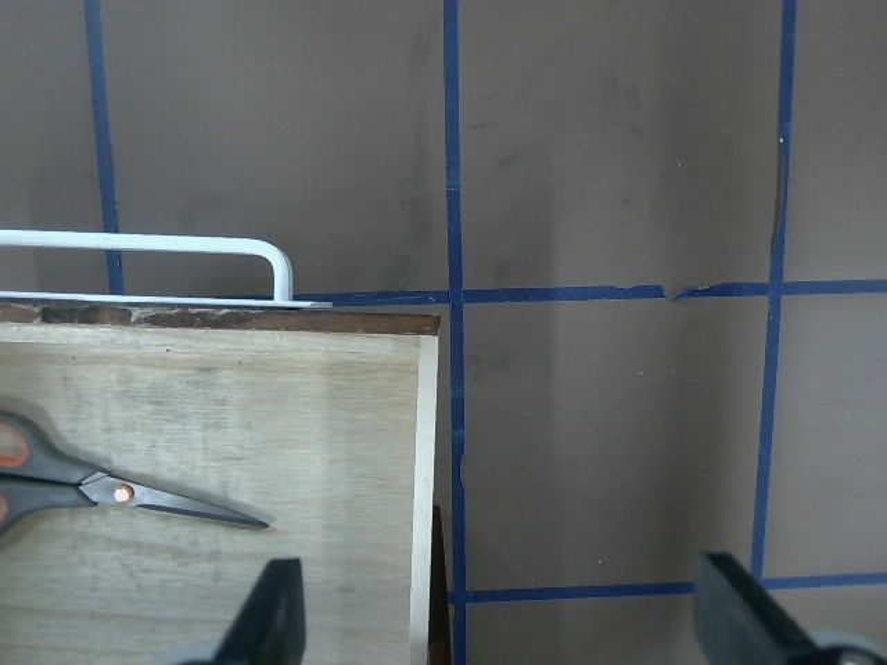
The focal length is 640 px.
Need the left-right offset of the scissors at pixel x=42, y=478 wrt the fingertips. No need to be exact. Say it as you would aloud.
Nine inches to the left
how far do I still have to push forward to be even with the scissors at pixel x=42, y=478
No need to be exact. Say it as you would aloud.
Seven inches
